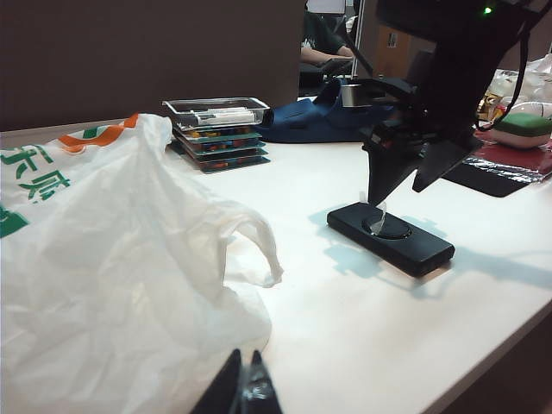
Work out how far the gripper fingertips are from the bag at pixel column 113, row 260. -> 183mm
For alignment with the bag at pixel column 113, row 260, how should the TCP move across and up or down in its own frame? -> left: 100mm, down: 70mm
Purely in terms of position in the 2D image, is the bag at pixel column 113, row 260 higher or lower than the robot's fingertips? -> higher
